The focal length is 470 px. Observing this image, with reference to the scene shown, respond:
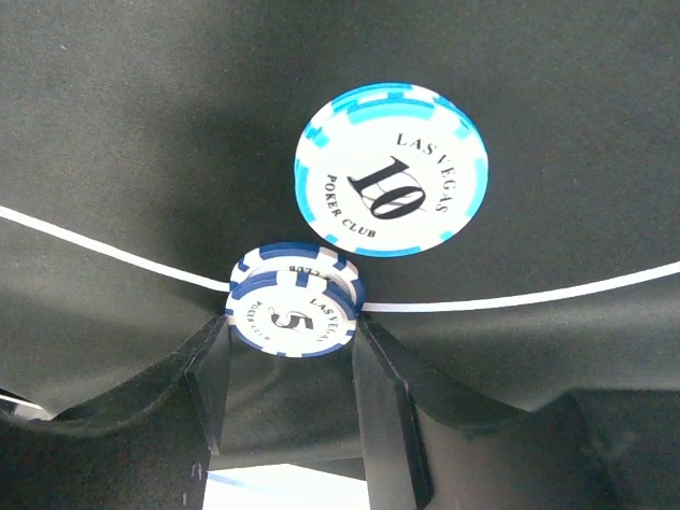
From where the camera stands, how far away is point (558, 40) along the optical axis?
8.8 centimetres

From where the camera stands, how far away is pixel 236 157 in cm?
10.7

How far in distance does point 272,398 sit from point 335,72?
11.9 centimetres

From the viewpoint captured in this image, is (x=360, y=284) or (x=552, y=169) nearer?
(x=552, y=169)

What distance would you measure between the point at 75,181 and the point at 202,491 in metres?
0.08

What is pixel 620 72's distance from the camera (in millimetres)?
93

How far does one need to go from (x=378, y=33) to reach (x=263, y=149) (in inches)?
1.37

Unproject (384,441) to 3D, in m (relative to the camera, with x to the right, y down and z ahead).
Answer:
(0.008, 0.034, 0.085)

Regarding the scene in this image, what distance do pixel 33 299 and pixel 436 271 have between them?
0.13 metres

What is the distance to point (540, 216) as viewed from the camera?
11.8cm

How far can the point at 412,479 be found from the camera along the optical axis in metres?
0.06

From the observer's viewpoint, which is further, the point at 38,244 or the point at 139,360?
the point at 139,360

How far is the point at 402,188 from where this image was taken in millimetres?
101

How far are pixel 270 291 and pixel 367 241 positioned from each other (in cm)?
3.2

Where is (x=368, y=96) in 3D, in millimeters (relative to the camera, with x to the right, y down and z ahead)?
(5, -31, 92)

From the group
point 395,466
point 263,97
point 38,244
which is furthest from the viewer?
point 38,244

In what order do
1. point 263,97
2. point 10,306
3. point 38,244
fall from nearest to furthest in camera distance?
point 263,97
point 38,244
point 10,306

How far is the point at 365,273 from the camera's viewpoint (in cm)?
13.5

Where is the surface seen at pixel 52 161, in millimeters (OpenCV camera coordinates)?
(-71, -23, 108)

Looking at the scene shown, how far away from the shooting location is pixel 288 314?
13.3cm

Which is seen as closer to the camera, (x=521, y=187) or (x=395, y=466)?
(x=395, y=466)

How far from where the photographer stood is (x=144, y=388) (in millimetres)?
84

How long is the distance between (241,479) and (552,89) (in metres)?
0.25
